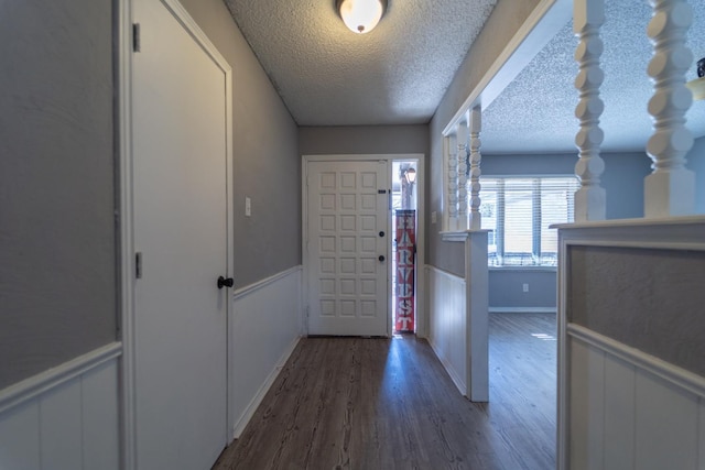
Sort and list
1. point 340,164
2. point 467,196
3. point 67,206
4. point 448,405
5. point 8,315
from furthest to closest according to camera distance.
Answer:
point 340,164 → point 467,196 → point 448,405 → point 67,206 → point 8,315

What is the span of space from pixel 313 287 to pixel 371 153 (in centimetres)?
174

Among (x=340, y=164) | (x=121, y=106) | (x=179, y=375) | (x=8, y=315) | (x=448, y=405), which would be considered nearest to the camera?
(x=8, y=315)

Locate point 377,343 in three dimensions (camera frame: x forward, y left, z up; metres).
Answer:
(3.21, -0.27, -1.20)

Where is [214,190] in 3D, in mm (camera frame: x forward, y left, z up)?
(1518, 718, 229)

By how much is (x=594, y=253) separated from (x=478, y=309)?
117cm

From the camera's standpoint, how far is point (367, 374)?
247 cm

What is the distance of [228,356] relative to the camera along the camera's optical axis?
1642mm

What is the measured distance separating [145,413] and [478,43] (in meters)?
2.61

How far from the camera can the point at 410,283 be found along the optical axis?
3572 mm

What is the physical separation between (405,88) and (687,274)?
2.35m

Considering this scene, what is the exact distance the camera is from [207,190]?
1.45 m

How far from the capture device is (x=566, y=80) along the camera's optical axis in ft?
8.04

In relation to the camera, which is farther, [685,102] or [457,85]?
[457,85]

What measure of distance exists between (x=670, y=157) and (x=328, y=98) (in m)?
2.52

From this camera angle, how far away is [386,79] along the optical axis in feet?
7.99

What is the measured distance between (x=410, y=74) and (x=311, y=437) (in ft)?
8.73

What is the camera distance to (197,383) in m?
1.35

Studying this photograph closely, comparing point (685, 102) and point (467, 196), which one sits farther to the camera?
point (467, 196)

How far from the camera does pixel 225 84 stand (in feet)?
5.43

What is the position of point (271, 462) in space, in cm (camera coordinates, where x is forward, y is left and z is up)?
(152, 42, -118)

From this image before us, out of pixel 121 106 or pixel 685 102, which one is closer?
pixel 685 102

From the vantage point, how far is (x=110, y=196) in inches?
35.3
